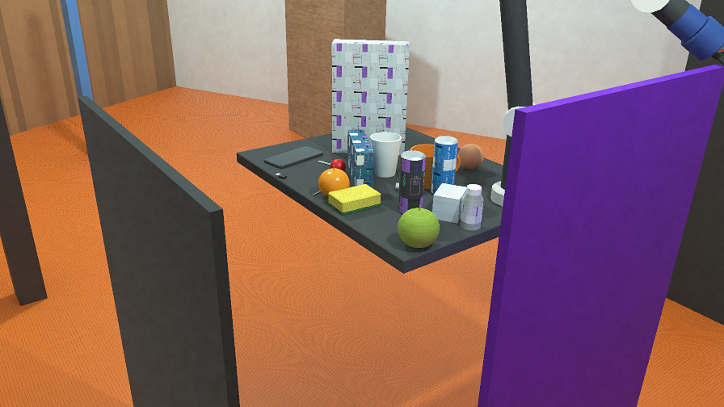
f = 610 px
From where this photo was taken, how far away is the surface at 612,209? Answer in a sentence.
The distance from the camera to the surface at 612,209 is 3 ft.
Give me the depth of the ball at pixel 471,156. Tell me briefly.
The ball at pixel 471,156 sits 5 ft from the camera.
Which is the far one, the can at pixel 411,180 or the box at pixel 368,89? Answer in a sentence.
Of the can at pixel 411,180 and the box at pixel 368,89, the more remote from the camera is the box.
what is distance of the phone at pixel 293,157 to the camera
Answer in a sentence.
The phone at pixel 293,157 has a depth from the camera of 5 ft.
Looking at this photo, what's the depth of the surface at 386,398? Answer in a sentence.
Seen from the camera, the surface at 386,398 lies at a depth of 6 ft.
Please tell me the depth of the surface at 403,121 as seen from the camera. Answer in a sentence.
From the lens, the surface at 403,121 is about 5 ft away.
